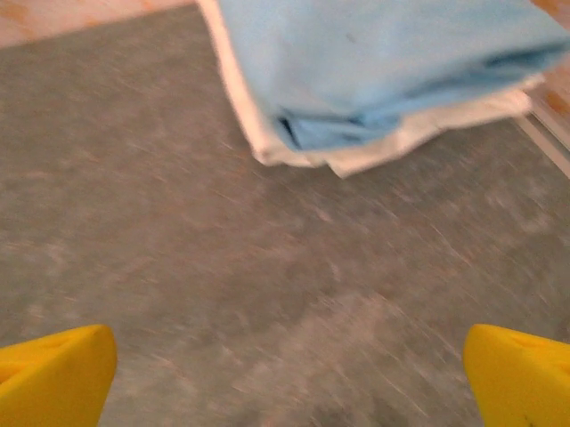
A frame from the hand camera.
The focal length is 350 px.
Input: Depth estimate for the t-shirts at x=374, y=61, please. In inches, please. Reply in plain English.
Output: The camera sees the t-shirts at x=374, y=61 at a depth of 8.4 in.
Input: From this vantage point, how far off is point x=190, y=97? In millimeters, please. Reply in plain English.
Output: Point x=190, y=97 has a depth from the camera of 317 mm.
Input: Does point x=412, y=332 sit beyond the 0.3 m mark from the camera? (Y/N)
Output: N.
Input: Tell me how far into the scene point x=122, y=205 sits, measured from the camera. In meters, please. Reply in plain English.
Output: Measured from the camera, point x=122, y=205 is 0.257 m away.
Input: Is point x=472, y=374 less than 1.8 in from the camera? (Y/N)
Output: N.
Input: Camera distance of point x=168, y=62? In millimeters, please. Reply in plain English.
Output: From the lens, point x=168, y=62 is about 349 mm away.
